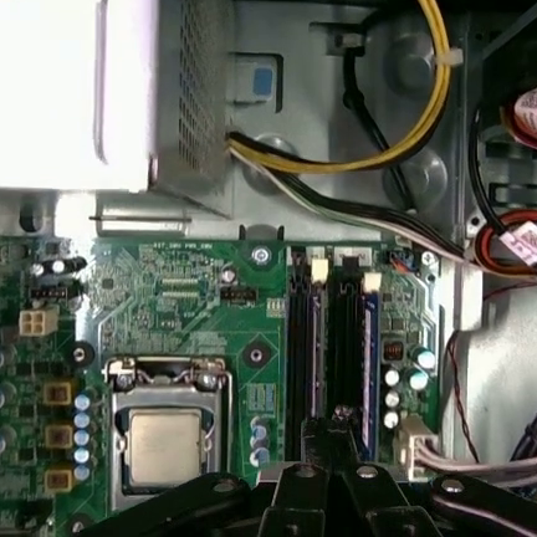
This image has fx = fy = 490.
The width across the square silver processor seen at (164,436) works out to 3 cm.
The square silver processor seen at (164,436) lies at a distance from the green motherboard seen at (78,376) of about 5 cm.
